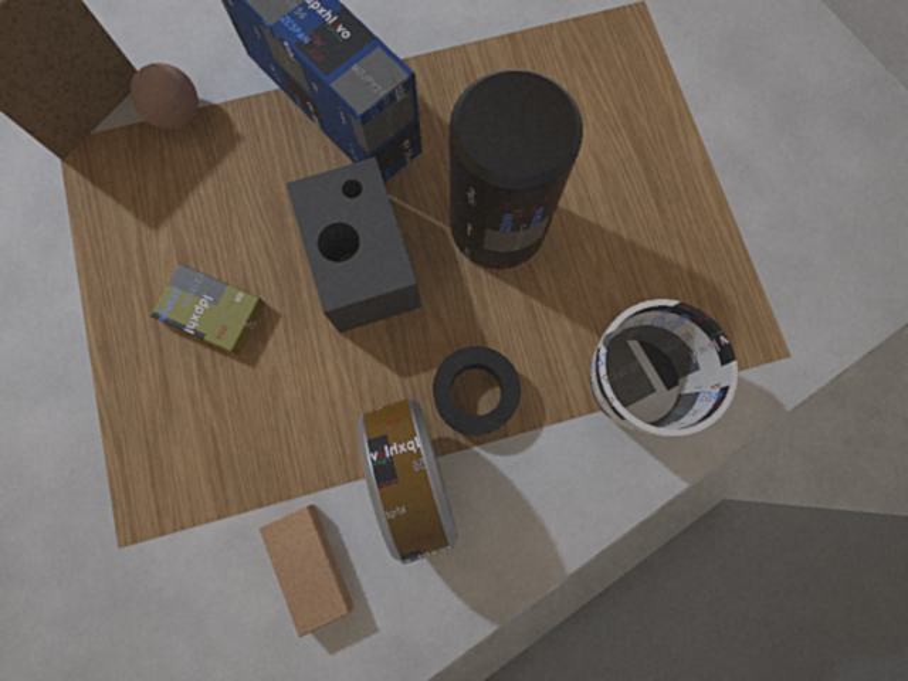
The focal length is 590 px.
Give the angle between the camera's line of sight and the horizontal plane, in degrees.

77

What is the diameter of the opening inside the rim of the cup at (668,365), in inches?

2.7

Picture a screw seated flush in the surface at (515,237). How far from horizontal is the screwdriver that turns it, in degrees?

0

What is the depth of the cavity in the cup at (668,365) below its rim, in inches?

2.2

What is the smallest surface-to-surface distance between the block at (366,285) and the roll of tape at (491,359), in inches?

1.6

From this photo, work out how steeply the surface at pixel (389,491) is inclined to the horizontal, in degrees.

6

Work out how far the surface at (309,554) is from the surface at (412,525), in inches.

3.5

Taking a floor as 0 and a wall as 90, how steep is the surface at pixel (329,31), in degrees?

0

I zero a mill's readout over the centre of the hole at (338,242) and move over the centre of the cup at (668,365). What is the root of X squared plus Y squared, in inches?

7.9

